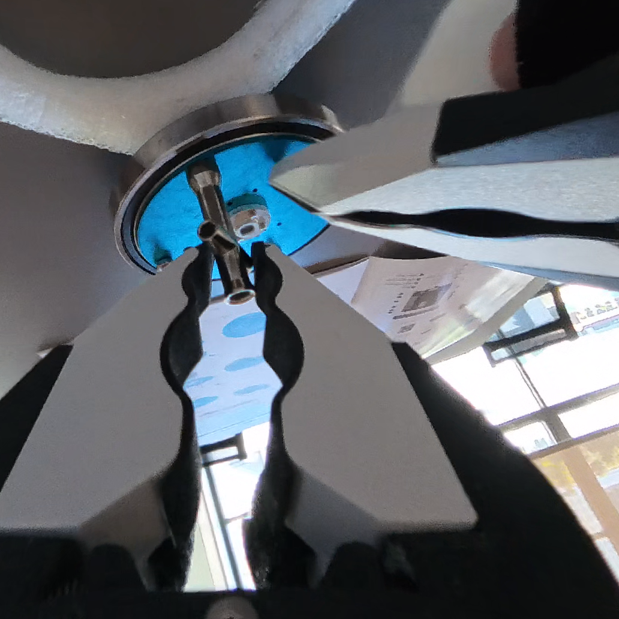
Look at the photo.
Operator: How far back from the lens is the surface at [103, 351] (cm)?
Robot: 8.9 cm
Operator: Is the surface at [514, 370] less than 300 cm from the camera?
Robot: no
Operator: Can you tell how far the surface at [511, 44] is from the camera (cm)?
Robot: 10.7 cm
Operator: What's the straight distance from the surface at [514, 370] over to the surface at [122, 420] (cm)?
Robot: 405.8 cm
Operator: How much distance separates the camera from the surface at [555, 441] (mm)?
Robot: 3624 mm
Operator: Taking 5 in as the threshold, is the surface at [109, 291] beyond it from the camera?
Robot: yes
